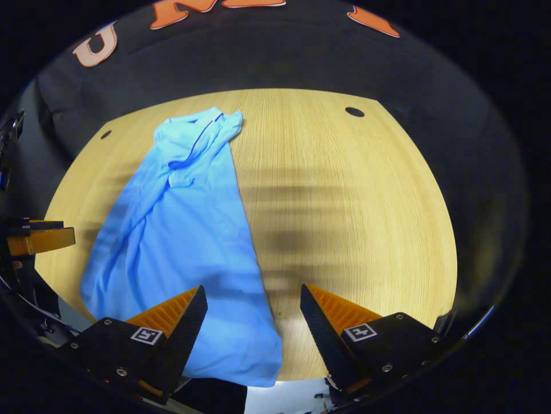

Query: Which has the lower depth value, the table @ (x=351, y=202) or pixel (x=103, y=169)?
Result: table @ (x=351, y=202)
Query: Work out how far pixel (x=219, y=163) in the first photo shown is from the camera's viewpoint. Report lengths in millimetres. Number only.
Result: 290
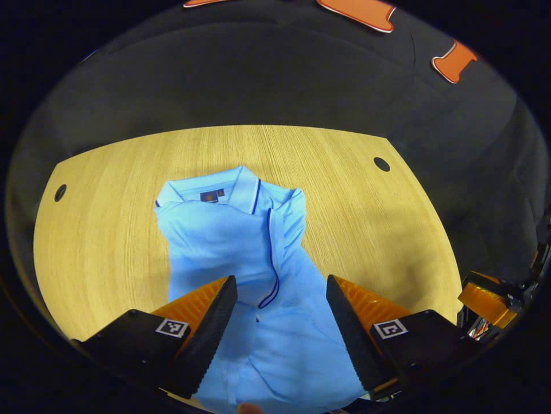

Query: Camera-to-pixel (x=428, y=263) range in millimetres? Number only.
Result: 273
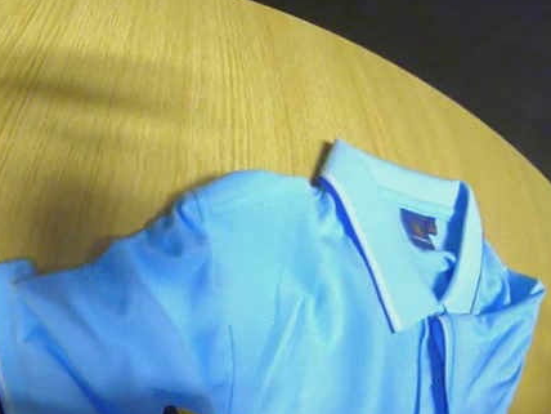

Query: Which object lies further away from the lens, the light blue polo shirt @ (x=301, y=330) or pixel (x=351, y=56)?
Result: pixel (x=351, y=56)
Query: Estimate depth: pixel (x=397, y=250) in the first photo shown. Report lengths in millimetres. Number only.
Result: 215
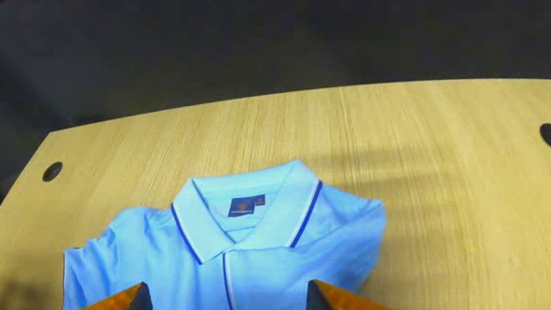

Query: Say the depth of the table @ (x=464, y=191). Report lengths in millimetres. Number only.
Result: 284
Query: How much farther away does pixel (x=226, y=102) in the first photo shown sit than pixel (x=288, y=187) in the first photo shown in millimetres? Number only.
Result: 173
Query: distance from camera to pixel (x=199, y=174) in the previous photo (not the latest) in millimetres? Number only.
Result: 222
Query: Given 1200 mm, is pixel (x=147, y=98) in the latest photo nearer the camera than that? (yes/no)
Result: Yes
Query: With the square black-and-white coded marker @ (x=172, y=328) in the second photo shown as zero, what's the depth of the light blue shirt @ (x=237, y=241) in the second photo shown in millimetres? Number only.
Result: 187
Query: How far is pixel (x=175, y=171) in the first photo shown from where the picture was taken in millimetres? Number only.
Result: 266
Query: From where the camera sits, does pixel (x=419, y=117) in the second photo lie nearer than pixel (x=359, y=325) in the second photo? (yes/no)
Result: No
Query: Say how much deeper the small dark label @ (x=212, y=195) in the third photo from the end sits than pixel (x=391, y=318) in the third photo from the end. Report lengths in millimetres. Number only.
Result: 224
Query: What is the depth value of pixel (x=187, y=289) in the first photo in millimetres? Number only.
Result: 182
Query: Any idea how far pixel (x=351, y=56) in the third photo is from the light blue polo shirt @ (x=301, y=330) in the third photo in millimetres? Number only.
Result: 312
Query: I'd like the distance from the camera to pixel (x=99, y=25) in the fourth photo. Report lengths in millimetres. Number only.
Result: 347
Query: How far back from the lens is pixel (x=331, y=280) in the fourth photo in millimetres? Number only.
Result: 238
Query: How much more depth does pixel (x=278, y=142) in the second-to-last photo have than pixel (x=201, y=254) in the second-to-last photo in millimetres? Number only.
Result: 83
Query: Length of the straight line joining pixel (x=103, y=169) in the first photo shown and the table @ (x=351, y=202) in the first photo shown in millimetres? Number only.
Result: 560
